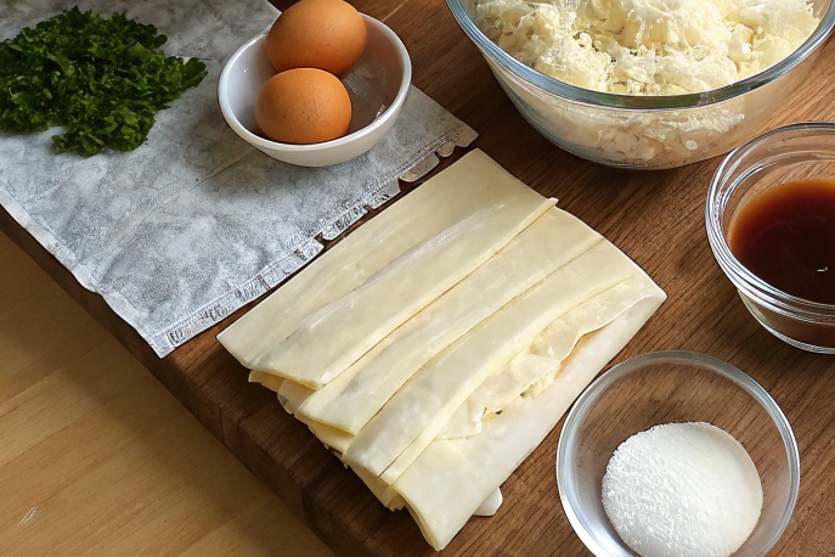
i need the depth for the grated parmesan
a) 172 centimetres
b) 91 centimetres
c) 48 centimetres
b)
